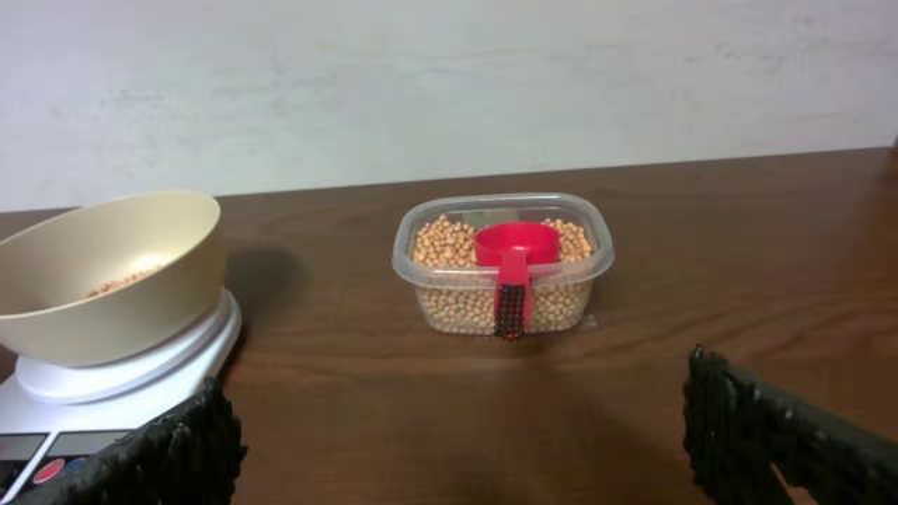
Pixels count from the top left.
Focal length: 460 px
In the gripper's forward direction, the gap from the tips to the scoop at [512, 251] measures 0.221 metres.
Ignoring sideways offset, the bowl at [148, 233] is ahead of the fingertips along the tool axis by 0.296 metres.
Relative to the gripper, the scale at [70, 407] is on the left.
Moving straight along its axis, the tool tip reaches the level of the scale after 0.153 metres.
Relative to the jaws, the side-to-side position of the scoop at [512, 251] is 0.046 metres to the right.
